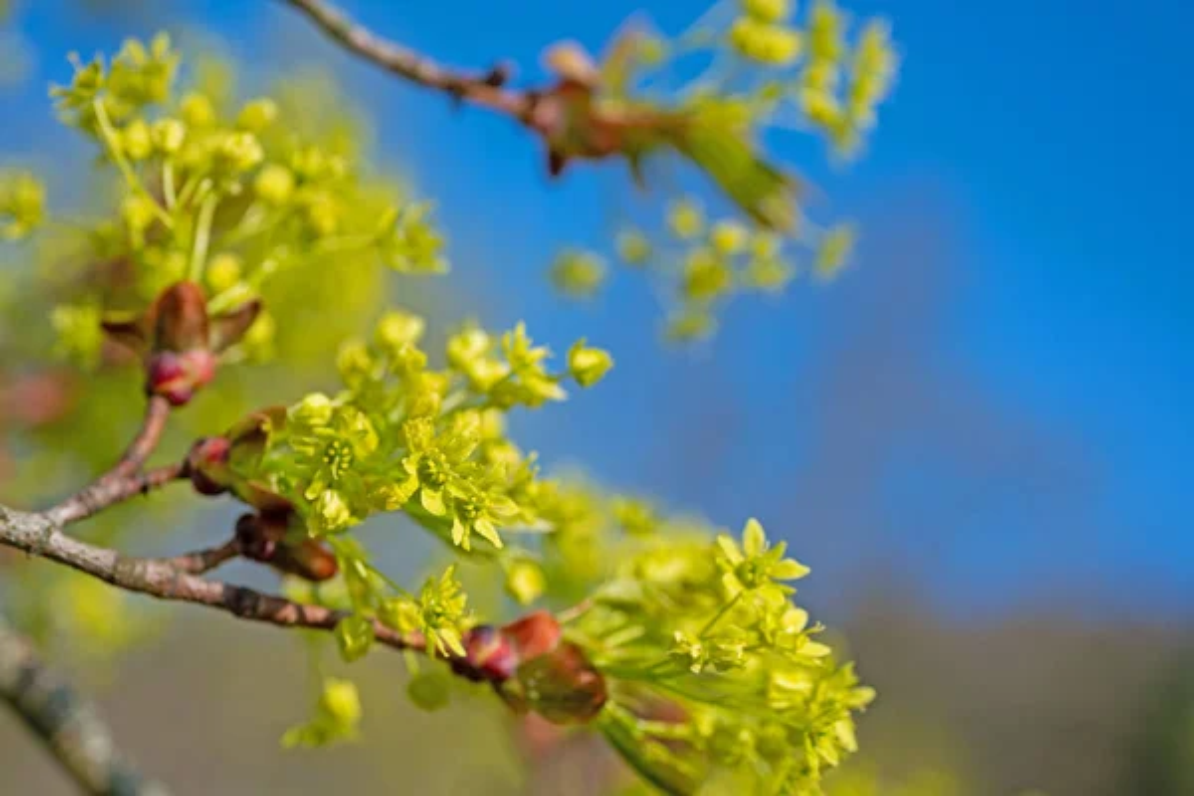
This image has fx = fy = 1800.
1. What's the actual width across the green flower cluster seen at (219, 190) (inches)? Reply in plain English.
The green flower cluster seen at (219, 190) is roughly 1.8 inches across.
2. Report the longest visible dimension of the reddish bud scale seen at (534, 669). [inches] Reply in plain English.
The maximum extent of the reddish bud scale seen at (534, 669) is roughly 0.6 inches.
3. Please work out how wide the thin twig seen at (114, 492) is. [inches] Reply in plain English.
For the thin twig seen at (114, 492), the width is 0.1 inches.
